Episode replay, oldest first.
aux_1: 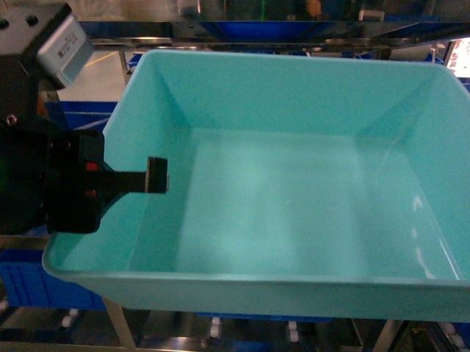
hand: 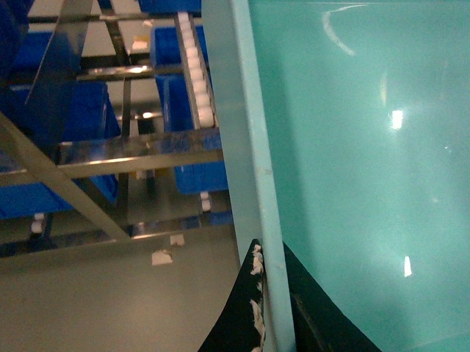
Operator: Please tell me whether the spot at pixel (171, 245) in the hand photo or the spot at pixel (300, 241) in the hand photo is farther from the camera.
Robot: Ranking the spot at pixel (171, 245) in the hand photo and the spot at pixel (300, 241) in the hand photo by depth, the farther comes out as the spot at pixel (171, 245) in the hand photo.
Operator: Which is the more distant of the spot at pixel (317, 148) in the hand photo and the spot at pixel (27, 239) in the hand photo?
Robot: Comparing the spot at pixel (317, 148) in the hand photo with the spot at pixel (27, 239) in the hand photo, the object at greater depth is the spot at pixel (27, 239) in the hand photo.
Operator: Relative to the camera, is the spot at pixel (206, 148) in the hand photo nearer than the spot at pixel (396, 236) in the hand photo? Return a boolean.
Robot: false
